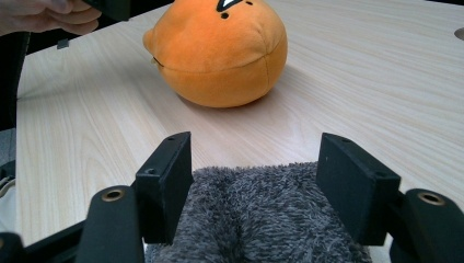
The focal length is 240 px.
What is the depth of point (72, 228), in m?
0.062
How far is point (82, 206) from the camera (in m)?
0.199
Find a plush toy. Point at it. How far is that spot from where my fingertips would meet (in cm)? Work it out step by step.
Where the fingertips would meet: pixel (250, 145), depth ≈ 11.2 cm
Plush toy: pixel (215, 42), depth ≈ 19.4 cm
Ahead = object depth − fingertip depth = 19.4 − 11.2 = 8.2 cm
Right of the fingertips ≈ -2.2 cm
Down from the fingertips ≈ -7.9 cm
Total distance = √(ahead² + right² + down²) = √(8.2² + (-2.2)² + (-7.9)²) = 11.6 cm
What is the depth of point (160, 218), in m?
0.070
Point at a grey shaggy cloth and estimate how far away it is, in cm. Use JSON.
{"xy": [258, 217], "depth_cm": 13.7}
